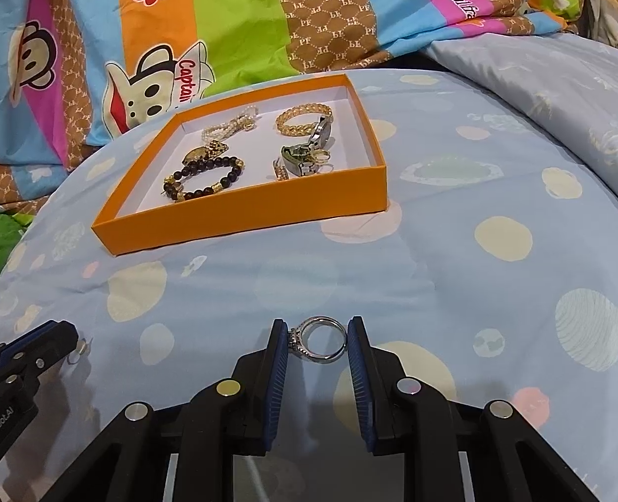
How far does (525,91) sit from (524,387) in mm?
280

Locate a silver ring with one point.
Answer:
[323,338]

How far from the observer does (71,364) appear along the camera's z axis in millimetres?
147

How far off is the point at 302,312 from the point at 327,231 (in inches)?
2.14

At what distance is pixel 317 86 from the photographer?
30.9 cm

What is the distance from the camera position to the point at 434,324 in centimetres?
12.5

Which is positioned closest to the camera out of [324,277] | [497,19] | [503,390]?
[503,390]

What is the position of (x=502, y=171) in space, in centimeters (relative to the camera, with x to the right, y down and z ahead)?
(13.8, -5.8, 18.4)

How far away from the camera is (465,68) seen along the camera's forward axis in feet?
1.00

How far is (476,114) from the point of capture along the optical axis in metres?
0.25

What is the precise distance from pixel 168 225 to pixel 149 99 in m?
0.38

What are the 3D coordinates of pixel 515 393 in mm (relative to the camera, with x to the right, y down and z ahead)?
(83, 58, 94)

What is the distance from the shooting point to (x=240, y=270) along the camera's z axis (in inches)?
6.67

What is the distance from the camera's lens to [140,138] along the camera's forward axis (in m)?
0.38

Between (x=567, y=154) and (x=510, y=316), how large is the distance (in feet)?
0.61

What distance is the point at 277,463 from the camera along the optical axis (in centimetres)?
9.9

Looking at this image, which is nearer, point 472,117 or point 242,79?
point 472,117

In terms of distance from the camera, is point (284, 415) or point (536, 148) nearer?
point (284, 415)
